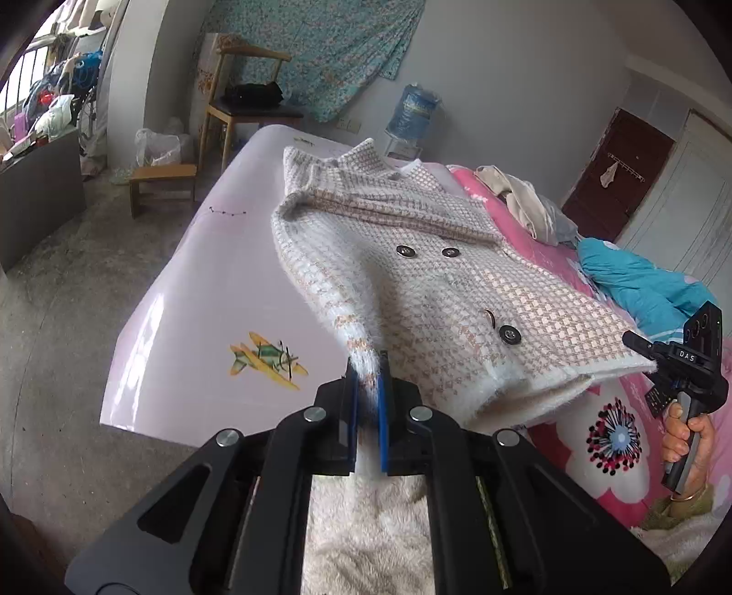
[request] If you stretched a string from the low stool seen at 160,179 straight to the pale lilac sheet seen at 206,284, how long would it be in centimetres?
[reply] Somewhere around 94.9 centimetres.
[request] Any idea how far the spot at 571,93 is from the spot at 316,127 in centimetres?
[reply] approx 234.4 centimetres
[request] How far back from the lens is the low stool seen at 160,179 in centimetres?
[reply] Estimated at 80.9 centimetres.
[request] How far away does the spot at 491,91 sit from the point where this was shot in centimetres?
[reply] I'd say 161.7 centimetres.
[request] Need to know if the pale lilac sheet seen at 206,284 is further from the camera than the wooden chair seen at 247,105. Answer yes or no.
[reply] No.
